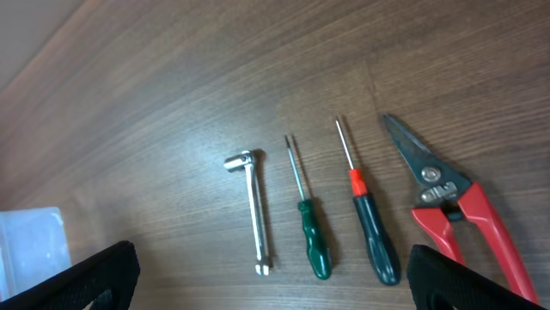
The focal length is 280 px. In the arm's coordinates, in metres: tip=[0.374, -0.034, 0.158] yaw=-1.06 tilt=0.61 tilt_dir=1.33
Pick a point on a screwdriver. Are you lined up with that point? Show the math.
Screwdriver: at (381, 250)
Going straight down, the gripper lands at: (357, 191)
Gap right in the image ≈ 0.020 m
Gap up in the image ≈ -0.044 m
Image right, in the arm's axes = (cos(yaw), sin(yaw)) = (cos(-1.06), sin(-1.06)) = (0.489, -0.872)
Image up, in the arm's axes = (-sin(yaw), cos(yaw)) = (0.872, 0.489)
Move = gap right * image right + gap up * image up = 0.020 * (0.489, -0.872) + (-0.044) * (0.872, 0.489) = (-0.029, -0.039) m
New position = tip + move = (0.374, -0.034) + (-0.029, -0.039) = (0.345, -0.073) m
Distance to move = sqrt((-0.029)^2 + (-0.039)^2) = 0.049 m
Lined up (within 0.02 m)? 0.049 >= 0.02, so no
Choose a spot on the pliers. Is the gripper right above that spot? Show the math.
Pliers: at (451, 198)
Going straight down, the gripper lands at: (357, 191)
Gap right in the image ≈ 0.068 m
Gap up in the image ≈ 0.000 m
Image right, in the arm's axes = (cos(yaw), sin(yaw)) = (cos(-1.06), sin(-1.06)) = (0.489, -0.872)
Image up, in the arm's axes = (-sin(yaw), cos(yaw)) = (0.872, 0.489)
Move = gap right * image right + gap up * image up = 0.068 * (0.489, -0.872) + 0.000 * (0.872, 0.489) = (0.033, -0.059) m
New position = tip + move = (0.374, -0.034) + (0.033, -0.059) = (0.407, -0.093) m
Distance to move = sqrt(0.033^2 + (-0.059)^2) = 0.068 m
Lined up (within 0.02 m)? 0.068 >= 0.02, so no
